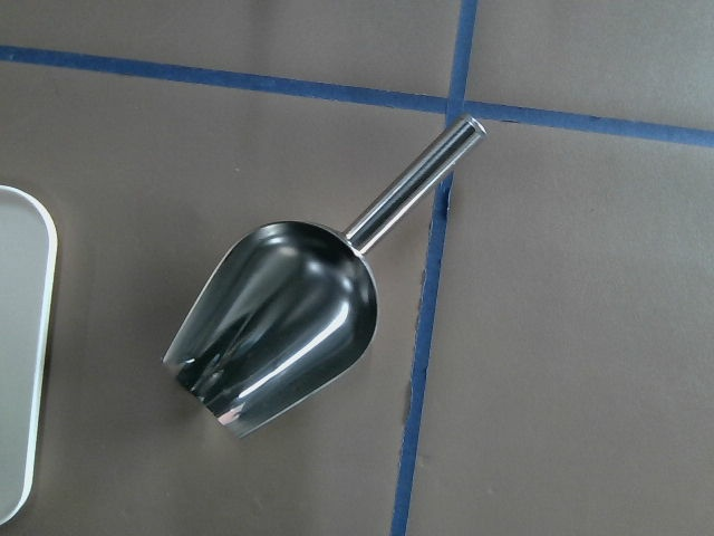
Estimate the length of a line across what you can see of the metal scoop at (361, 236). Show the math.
True span ~ 23.4 cm
Edges: (199, 399), (476, 121)
Span in pixels = sqrt((476 - 199)**2 + (399 - 121)**2) = 392 px
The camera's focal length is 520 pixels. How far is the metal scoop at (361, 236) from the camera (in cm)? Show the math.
Depth = focal length * true span / span in pixels = 520 * 23.4 / 392 = 31.0 cm
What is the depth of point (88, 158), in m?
0.335
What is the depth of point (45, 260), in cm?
33.3
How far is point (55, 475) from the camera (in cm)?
34.4
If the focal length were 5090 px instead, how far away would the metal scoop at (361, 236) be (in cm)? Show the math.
Depth = focal length * true span / span in pixels = 5090 * 23.4 / 392 = 303.8 cm
